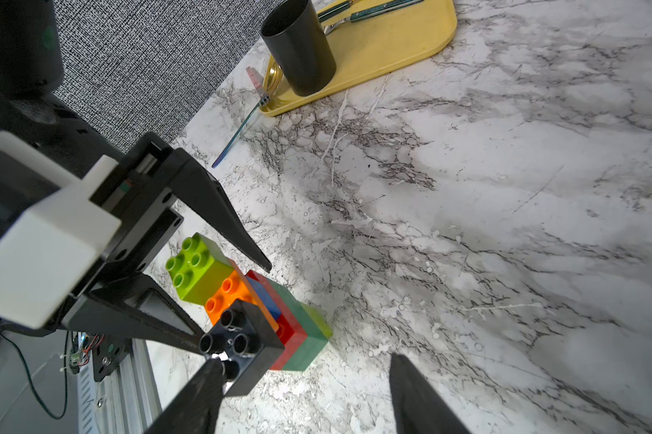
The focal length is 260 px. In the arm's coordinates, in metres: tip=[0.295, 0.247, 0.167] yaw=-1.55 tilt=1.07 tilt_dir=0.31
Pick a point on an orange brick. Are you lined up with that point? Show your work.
Orange brick: at (236, 287)
Going straight down, the gripper lands at: (392, 386)
Offset right in the image ≈ -0.065 m
Offset up in the image ≈ 0.049 m
Image right, in the arm's axes = (cos(yaw), sin(yaw)) = (cos(-1.55), sin(-1.55)) = (0.021, -1.000)
Image up, in the arm's axes = (-sin(yaw), cos(yaw)) = (1.000, 0.021)
Move = offset right × image right + offset up × image up = -0.065 × (0.021, -1.000) + 0.049 × (1.000, 0.021) = (0.048, 0.066) m
New position = tip + move = (0.295, 0.247) + (0.048, 0.066) = (0.343, 0.313) m
Distance to move = √(0.048² + 0.066²) = 0.082 m
Lined up (within 0.02 m)? 0.082 ≥ 0.02, so no
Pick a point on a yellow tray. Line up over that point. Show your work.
Yellow tray: at (394, 39)
Going straight down, the gripper lands at: (392, 386)
Offset right in the image ≈ 0.073 m
Offset up in the image ≈ 0.409 m
Image right, in the arm's axes = (cos(yaw), sin(yaw)) = (cos(-1.55), sin(-1.55)) = (0.021, -1.000)
Image up, in the arm's axes = (-sin(yaw), cos(yaw)) = (1.000, 0.021)
Move = offset right × image right + offset up × image up = 0.073 × (0.021, -1.000) + 0.409 × (1.000, 0.021) = (0.411, -0.064) m
New position = tip + move = (0.295, 0.247) + (0.411, -0.064) = (0.706, 0.183) m
Distance to move = √(0.411² + (-0.064)²) = 0.416 m
Lined up before the move (within 0.02 m)? 0.416 ≥ 0.02, so no
